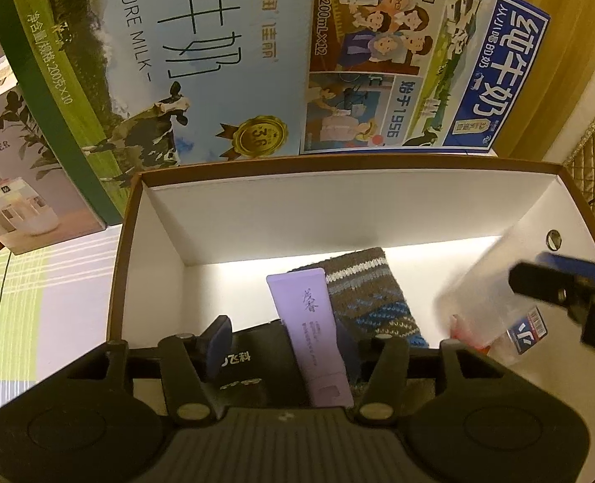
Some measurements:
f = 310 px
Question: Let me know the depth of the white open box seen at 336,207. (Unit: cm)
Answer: 21.4

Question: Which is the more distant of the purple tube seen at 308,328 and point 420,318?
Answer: point 420,318

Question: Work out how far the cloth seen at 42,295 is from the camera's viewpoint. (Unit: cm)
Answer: 23.1

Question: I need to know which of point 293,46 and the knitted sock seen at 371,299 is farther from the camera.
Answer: knitted sock seen at 371,299

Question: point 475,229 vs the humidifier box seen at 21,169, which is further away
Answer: point 475,229

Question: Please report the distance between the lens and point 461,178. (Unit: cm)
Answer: 20.1

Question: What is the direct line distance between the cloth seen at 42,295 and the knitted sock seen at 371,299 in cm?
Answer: 31.1

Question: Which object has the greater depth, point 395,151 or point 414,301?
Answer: point 395,151

